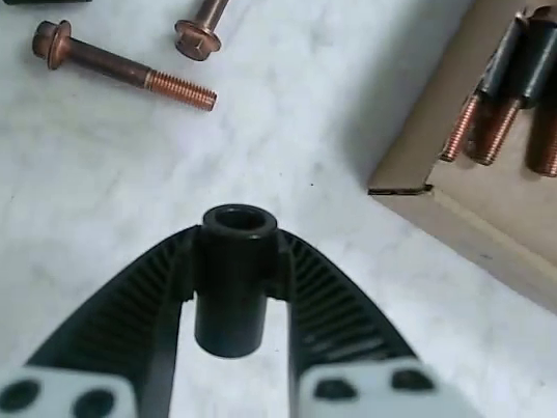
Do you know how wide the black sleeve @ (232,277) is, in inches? Probably around 0.8 inches.
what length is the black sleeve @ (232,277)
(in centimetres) That's around 4.1 centimetres.
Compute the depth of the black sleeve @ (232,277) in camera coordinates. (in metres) Roughly 0.119 metres.
